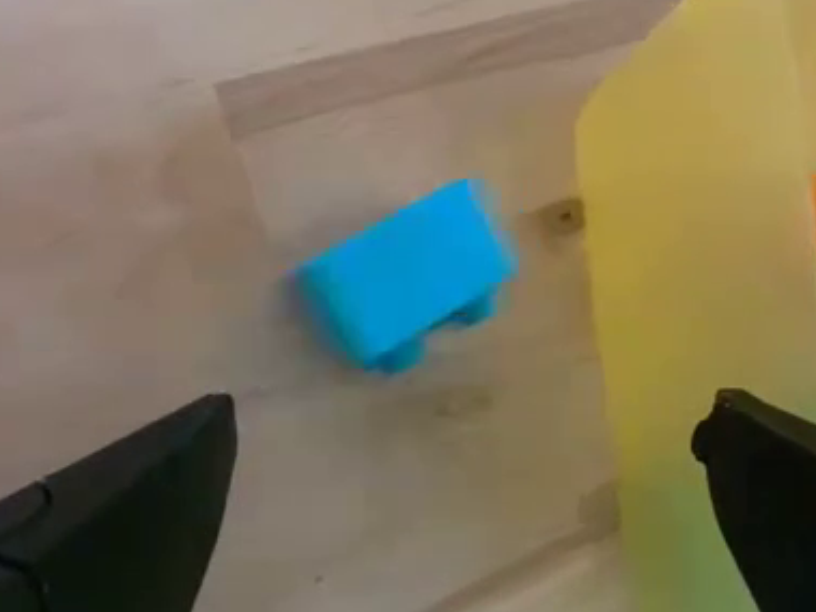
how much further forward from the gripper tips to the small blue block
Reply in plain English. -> 1.3cm forward.
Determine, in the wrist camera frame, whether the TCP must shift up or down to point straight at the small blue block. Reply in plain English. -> Direction: up.
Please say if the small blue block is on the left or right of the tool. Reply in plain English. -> Left.
